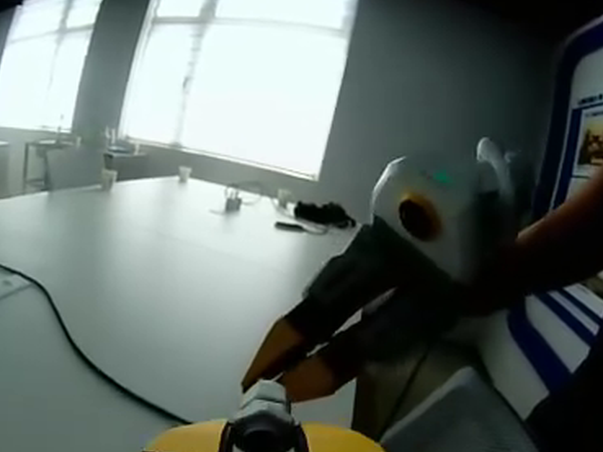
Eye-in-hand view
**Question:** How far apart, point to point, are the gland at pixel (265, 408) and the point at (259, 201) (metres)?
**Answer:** roughly 1.80 m

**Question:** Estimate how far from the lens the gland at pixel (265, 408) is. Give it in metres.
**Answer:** roughly 0.11 m

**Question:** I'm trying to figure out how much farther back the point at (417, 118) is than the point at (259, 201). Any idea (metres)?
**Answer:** roughly 0.44 m

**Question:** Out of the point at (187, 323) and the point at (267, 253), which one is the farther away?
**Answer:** the point at (267, 253)

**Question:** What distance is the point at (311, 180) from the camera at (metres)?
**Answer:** roughly 2.58 m

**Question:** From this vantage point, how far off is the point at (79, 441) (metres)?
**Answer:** roughly 0.24 m

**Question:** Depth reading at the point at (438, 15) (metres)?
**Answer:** roughly 2.15 m

